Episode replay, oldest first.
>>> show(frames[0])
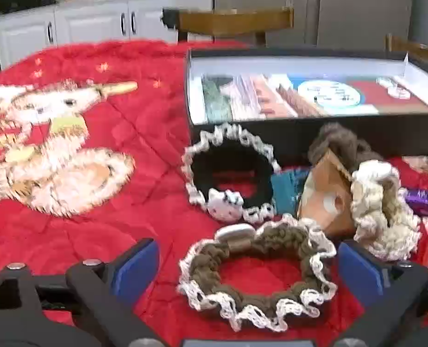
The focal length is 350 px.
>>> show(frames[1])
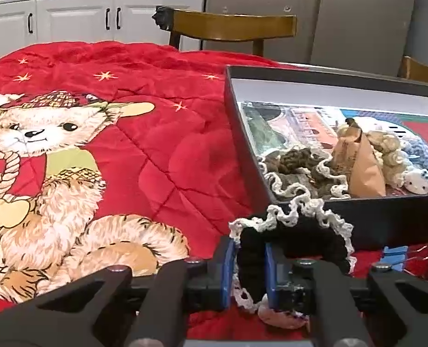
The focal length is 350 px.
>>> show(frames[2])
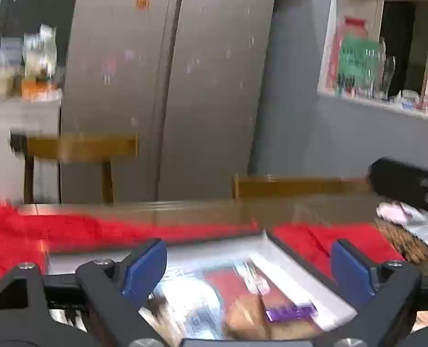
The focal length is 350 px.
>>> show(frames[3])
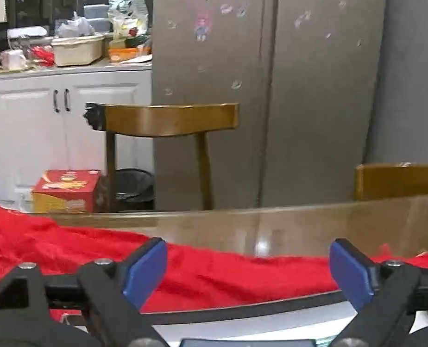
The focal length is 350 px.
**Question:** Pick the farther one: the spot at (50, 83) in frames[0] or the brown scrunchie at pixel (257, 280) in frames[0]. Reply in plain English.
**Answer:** Looks like the spot at (50, 83) in frames[0].

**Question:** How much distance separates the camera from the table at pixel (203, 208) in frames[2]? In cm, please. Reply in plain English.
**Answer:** It's about 71.0 centimeters away.

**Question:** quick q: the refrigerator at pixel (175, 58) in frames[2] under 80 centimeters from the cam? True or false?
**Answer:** False.

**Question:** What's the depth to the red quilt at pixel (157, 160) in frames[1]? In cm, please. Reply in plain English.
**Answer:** I'd estimate 26.5 centimeters.

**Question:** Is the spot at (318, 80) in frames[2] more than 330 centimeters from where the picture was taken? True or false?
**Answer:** False.

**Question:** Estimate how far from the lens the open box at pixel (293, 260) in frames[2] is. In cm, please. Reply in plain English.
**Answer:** It's about 46.8 centimeters away.

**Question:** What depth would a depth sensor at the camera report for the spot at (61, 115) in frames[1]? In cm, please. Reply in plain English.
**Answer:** Maybe 32.0 centimeters.

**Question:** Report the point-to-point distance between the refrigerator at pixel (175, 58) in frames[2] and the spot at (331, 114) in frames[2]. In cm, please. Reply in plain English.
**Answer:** 71.4 centimeters or so.

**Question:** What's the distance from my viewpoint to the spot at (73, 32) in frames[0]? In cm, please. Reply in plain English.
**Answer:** The camera is 174.9 centimeters from the spot at (73, 32) in frames[0].

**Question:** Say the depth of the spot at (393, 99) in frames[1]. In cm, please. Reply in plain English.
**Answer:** It's roughly 36.9 centimeters from the lens.

